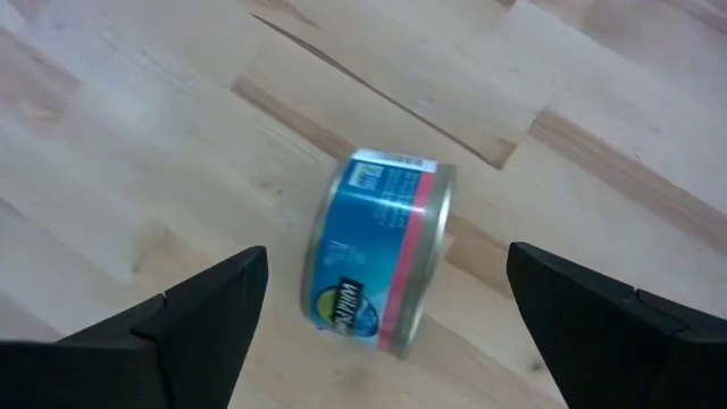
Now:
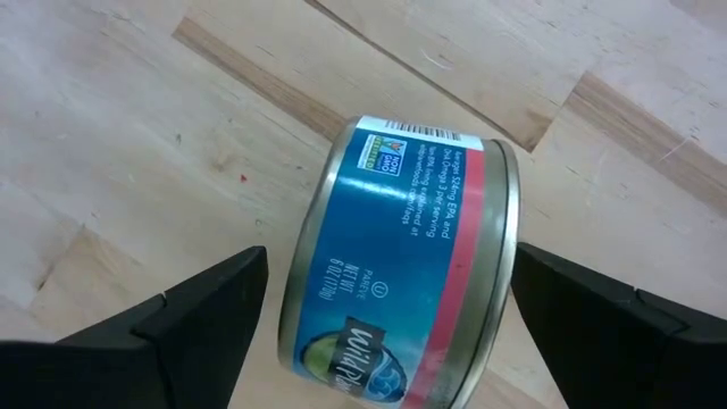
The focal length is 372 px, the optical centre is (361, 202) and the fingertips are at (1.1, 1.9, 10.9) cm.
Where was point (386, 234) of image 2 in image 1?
[365, 225]
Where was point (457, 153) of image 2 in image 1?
[414, 175]
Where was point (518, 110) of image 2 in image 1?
[490, 138]
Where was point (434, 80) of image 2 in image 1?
[424, 117]
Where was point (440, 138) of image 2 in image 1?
[407, 164]
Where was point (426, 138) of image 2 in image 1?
[397, 164]
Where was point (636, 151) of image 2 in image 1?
[587, 167]
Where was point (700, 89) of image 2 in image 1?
[640, 118]
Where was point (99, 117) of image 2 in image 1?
[179, 150]
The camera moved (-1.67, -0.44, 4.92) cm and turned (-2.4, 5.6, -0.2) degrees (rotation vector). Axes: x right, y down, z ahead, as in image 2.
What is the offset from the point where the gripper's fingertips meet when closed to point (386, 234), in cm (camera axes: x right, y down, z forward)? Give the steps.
Same point in image 1: (365, 225)
Lens distortion: small
Without the rotation = (365, 225) rotated by (2.4, -5.6, 0.2) degrees = (329, 209)
Shift in x = 329 - 386 = -57 px
Pixels from centre = 329 - 361 = -32 px
Depth = (focal length * move right - pixels from centre * move ahead) / shift = (372 * (-1.67) - (-32) * 4.92) / (-57) = (-621.24 - (-157.44)) / (-57) = -463.8 / (-57) = 8.1 cm
Right of the camera = (x - centre x) * depth / focal length = (386 - 361) * 8.1 / 372 = 0.5 cm
Down from the camera = (y - centre y) * depth / focal length = (234 - 202) * 8.1 / 372 = 0.7 cm
Offset = (right, down, depth) - fingertips = (0.5, 0.7, 8.1) - (1.1, 1.9, 10.9) = (-0.6, -1.2, -2.8) cm
Between the fingers? no
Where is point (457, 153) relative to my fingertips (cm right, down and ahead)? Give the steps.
Same point in image 1: (414, 175)
Lens distortion: small
Without the rotation = (414, 175) rotated by (2.4, -5.6, 0.2) degrees = (378, 160)
Shift in x = 378 - 457 = -79 px
Pixels from centre = 378 - 361 = 17 px
Depth = (focal length * move right - pixels from centre * move ahead) / shift = (372 * (-1.67) - 17 * 4.92) / (-79) = (-621.24 - 83.64) / (-79) = -704.88 / (-79) = 8.9 cm
Right of the camera = (x - centre x) * depth / focal length = (457 - 361) * 8.9 / 372 = 2.3 cm
Down from the camera = (y - centre y) * depth / focal length = (153 - 202) * 8.9 / 372 = -1.2 cm
Offset = (right, down, depth) - fingertips = (2.3, -1.2, 8.9) - (1.1, 1.9, 10.9) = (1.2, -3.1, -2.0) cm
Between the fingers? no
